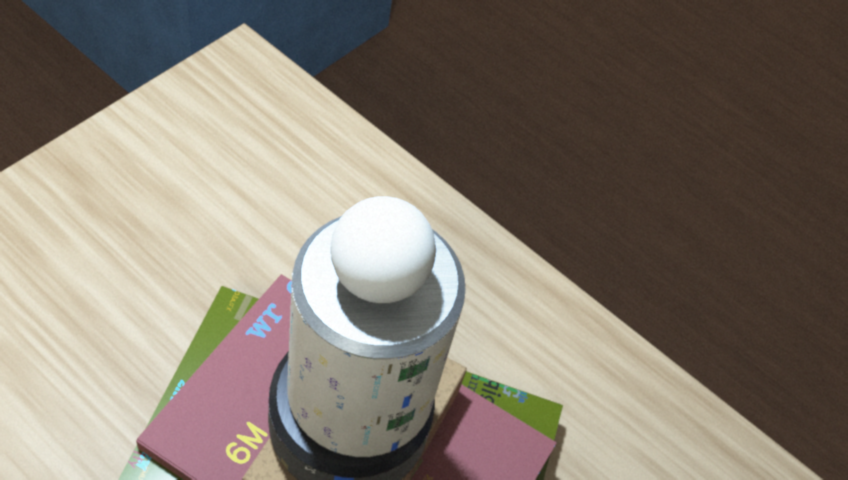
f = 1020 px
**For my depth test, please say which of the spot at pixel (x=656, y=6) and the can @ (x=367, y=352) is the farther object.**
That's the spot at pixel (x=656, y=6).

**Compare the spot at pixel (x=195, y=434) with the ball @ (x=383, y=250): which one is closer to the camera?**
The ball @ (x=383, y=250), I think.

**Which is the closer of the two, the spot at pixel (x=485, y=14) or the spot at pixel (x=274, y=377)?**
Should be the spot at pixel (x=274, y=377).

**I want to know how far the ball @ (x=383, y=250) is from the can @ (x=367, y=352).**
Approximately 0.05 metres.

